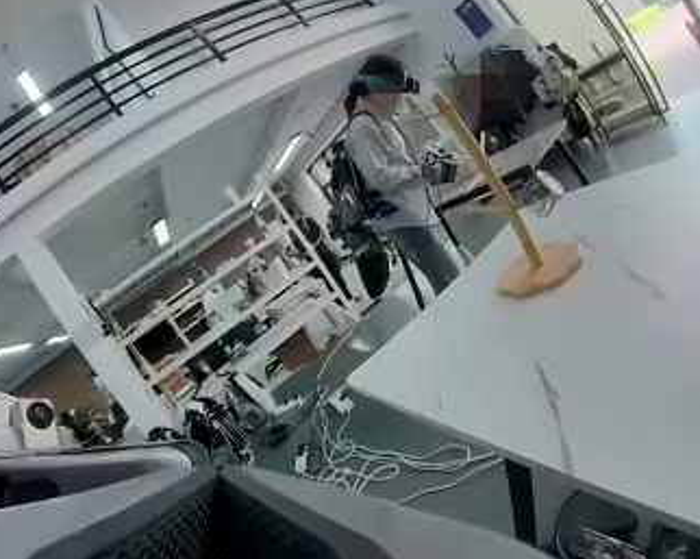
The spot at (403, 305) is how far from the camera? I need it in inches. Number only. 126.7
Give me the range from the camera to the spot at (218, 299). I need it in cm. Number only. 288.9
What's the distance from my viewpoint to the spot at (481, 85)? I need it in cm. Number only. 383.0
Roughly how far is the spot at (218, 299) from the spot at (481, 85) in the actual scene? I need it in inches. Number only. 153.0
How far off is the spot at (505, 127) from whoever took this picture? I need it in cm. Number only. 396.4
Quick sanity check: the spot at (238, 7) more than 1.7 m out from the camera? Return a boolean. true
